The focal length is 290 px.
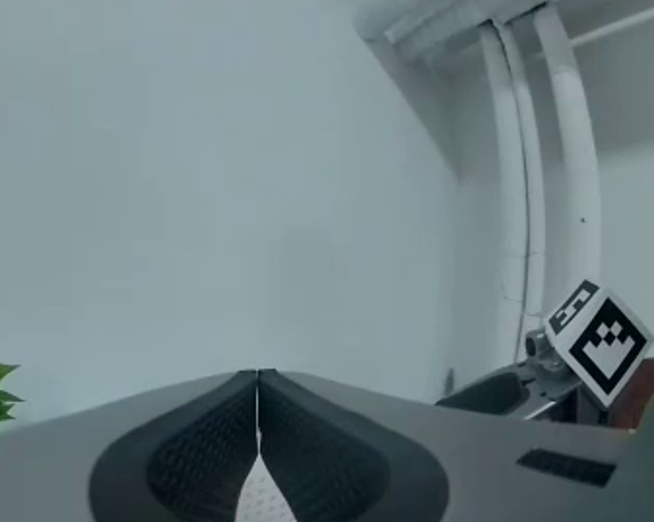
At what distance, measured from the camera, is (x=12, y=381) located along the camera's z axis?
36.9cm

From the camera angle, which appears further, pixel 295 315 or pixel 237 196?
pixel 295 315

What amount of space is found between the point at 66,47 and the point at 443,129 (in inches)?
51.02

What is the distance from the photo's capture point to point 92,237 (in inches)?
18.37

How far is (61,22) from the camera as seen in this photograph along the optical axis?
0.361 m

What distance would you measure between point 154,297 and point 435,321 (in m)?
0.959

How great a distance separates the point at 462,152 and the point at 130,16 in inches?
50.24

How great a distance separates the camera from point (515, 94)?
30.84 inches

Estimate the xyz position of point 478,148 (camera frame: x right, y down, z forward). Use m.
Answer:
(0.635, -0.441, 1.135)

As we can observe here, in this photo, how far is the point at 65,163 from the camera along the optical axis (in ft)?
1.378

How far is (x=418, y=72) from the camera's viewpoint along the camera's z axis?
3.488 feet

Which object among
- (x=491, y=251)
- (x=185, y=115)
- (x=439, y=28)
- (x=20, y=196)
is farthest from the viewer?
(x=491, y=251)

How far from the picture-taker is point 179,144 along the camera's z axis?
1.841ft

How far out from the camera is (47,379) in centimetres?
41.8

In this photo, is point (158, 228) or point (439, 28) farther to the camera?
point (439, 28)

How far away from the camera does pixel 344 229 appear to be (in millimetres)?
836

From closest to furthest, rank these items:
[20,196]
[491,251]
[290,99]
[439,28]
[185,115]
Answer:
[20,196] < [185,115] < [290,99] < [439,28] < [491,251]

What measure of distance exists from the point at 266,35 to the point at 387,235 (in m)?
0.699

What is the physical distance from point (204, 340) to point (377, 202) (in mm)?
633

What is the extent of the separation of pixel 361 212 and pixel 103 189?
2.248ft

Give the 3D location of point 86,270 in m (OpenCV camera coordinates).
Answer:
(-0.475, 0.031, 0.463)

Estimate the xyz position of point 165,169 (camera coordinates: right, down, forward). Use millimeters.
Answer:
(-343, -197, 548)

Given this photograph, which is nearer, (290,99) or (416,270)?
(290,99)
